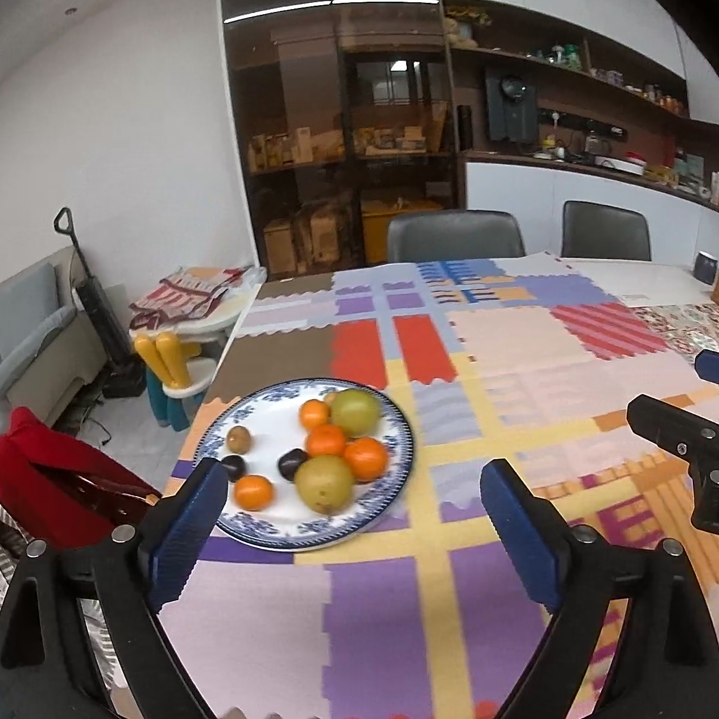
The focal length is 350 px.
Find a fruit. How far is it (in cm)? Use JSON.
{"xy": [327, 442], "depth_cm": 30.5}
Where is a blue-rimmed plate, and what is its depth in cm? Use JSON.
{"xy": [398, 430], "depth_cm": 33.5}
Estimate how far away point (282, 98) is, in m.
1.080
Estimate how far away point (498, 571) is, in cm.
21.5
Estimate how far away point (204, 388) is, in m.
1.326
